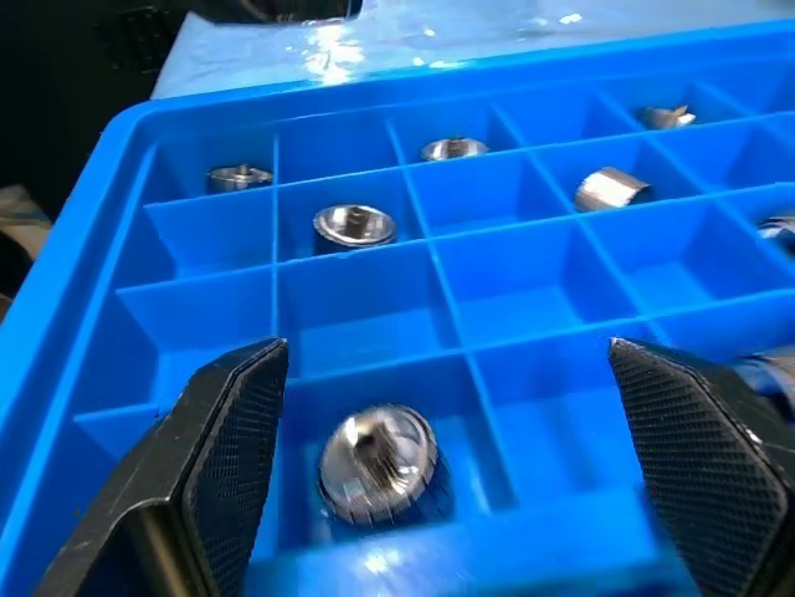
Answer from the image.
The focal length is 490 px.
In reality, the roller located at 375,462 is 3.3 centimeters wide.
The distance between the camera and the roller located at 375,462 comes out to 13.0 centimeters.
